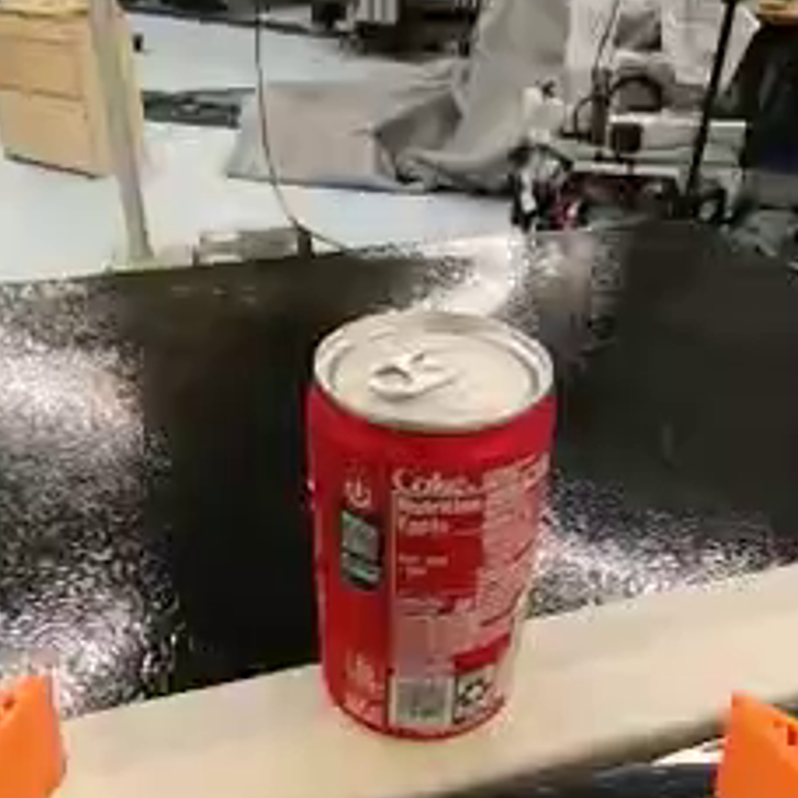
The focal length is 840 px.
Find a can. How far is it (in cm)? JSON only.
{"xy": [432, 400], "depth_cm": 18.2}
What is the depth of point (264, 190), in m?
3.282
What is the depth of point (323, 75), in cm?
475.5
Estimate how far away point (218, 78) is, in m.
4.798
